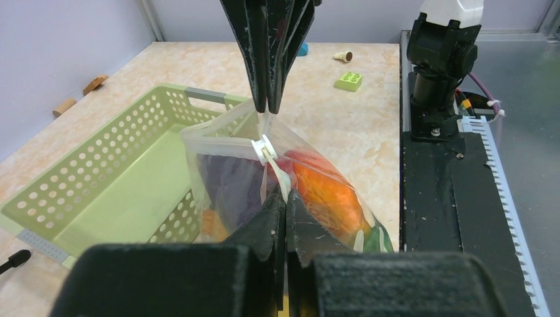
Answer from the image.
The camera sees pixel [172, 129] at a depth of 21.1 in.
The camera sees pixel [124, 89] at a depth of 26.5 in.
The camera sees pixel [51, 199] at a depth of 14.9 in.
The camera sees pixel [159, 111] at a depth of 20.0 in.
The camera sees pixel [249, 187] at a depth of 6.3 in.
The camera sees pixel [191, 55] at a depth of 30.2 in.
